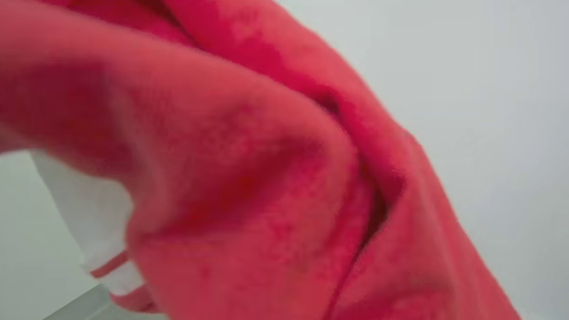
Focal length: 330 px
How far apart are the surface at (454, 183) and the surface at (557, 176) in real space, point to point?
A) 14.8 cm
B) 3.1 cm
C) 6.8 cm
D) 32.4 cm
A)
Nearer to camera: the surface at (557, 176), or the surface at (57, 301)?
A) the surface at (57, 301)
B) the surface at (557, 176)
B)
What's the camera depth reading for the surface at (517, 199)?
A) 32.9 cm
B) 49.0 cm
B)
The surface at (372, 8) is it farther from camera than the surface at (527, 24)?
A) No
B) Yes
B)
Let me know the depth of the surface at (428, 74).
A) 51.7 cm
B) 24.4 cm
A)
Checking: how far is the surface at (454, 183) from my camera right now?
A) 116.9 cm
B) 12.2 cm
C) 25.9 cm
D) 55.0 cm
D)
